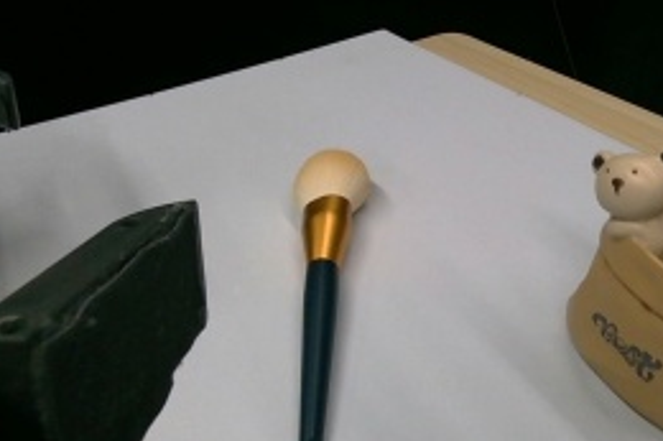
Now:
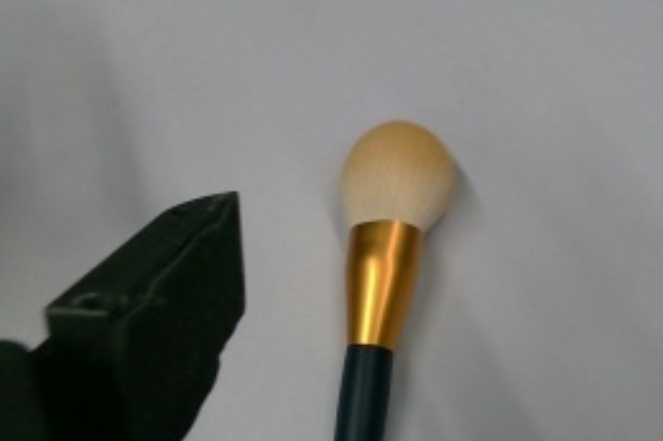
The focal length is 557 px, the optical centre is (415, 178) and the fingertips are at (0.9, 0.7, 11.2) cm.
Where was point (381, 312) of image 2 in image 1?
[329, 240]
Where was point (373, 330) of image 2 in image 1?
[324, 250]
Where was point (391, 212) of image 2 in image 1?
[329, 190]
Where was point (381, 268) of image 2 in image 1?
[326, 218]
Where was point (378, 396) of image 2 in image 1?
[330, 286]
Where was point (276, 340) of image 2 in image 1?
[255, 284]
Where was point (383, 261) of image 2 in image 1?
[327, 214]
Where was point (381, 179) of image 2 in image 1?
[321, 174]
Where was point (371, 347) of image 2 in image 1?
[324, 261]
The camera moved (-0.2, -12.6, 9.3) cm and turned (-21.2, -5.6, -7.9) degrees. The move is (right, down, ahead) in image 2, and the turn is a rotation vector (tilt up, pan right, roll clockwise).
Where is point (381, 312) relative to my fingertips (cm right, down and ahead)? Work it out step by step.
Match in image 1: (329, 240)
Lens distortion: small
Corrected for the turn = (329, 240) rotated by (21.2, 5.6, 7.9) degrees = (389, 22)
Disparity in y = 22 - 312 = -290 px
Pixels from centre = 22 - 178 = -156 px
Depth = (focal length * move down - pixels from centre * move ahead) / disparity = (557 * (-12.6) - (-156) * 9.3) / (-290) = (-7018.2 - (-1450.8)) / (-290) = -5567.4 / (-290) = 19.2 cm
Right of the camera = (x - centre x) * depth / focal length = (381 - 415) * 19.2 / 557 = -1.2 cm
Down from the camera = (y - centre y) * depth / focal length = (312 - 178) * 19.2 / 557 = 4.6 cm
Offset = (right, down, depth) - fingertips = (-1.2, 4.6, 19.2) - (0.9, 0.7, 11.2) = (-2.1, 3.9, 8.0) cm
Would closing now pinch that exact spot? no
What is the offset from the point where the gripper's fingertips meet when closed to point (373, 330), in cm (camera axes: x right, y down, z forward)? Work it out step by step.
Match in image 1: (324, 250)
Lens distortion: small
Corrected for the turn = (324, 250) rotated by (21.2, 5.6, 7.9) degrees = (383, 32)
Disparity in y = 32 - 330 = -298 px
Pixels from centre = 32 - 178 = -146 px
Depth = (focal length * move down - pixels from centre * move ahead) / disparity = (557 * (-12.6) - (-146) * 9.3) / (-298) = (-7018.2 - (-1357.8)) / (-298) = -5660.4 / (-298) = 19.0 cm
Right of the camera = (x - centre x) * depth / focal length = (373 - 415) * 19.0 / 557 = -1.4 cm
Down from the camera = (y - centre y) * depth / focal length = (330 - 178) * 19.0 / 557 = 5.2 cm
Offset = (right, down, depth) - fingertips = (-1.4, 5.2, 19.0) - (0.9, 0.7, 11.2) = (-2.3, 4.5, 7.8) cm
Would closing now pinch that exact spot? no
